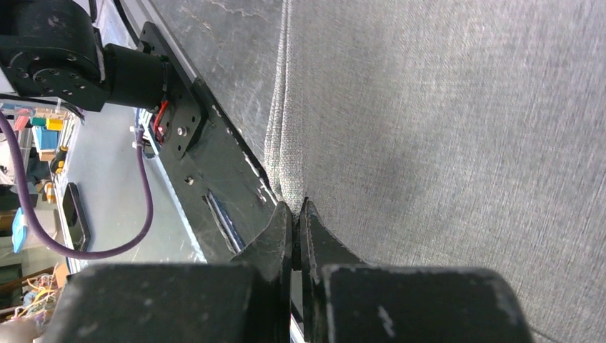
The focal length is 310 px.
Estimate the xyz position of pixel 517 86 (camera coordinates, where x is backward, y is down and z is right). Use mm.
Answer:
(-145, -41, 102)

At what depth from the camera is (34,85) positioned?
0.264m

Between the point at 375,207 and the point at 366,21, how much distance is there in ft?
0.393

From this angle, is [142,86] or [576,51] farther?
[142,86]

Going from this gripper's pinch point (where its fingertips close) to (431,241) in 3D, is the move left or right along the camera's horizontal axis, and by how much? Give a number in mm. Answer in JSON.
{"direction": "right", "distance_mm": 74}

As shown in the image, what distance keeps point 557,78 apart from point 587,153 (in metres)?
0.035

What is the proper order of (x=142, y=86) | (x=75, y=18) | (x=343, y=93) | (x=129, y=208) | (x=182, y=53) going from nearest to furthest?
(x=343, y=93) < (x=75, y=18) < (x=142, y=86) < (x=182, y=53) < (x=129, y=208)

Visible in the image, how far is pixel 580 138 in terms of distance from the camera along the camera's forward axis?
0.428ft

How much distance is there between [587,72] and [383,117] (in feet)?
0.307

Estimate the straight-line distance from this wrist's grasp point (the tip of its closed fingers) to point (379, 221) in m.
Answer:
0.067

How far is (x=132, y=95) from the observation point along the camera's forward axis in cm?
32.6

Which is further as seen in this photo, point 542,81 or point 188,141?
point 188,141

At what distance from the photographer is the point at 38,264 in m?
3.450

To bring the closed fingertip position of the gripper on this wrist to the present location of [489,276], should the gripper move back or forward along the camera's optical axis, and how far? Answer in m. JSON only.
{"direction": "back", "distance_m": 0.116}

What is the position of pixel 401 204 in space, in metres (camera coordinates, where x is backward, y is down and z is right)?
(-0.182, 0.019, 0.059)

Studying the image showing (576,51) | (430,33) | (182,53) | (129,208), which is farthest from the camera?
(129,208)

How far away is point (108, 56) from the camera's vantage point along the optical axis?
308 millimetres

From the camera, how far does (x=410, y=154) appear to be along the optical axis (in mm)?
179

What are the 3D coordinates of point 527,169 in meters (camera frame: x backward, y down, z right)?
(-0.142, -0.001, 0.105)

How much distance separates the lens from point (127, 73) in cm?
31.4

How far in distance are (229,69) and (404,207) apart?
21.0 centimetres

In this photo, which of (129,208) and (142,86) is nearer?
(142,86)

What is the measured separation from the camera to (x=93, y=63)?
272 millimetres

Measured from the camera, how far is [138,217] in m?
0.429

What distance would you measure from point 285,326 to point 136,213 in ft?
1.442

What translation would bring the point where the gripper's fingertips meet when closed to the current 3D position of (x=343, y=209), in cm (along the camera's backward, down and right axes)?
(-6.0, 0.8, 3.0)

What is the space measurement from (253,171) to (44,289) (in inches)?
128.43
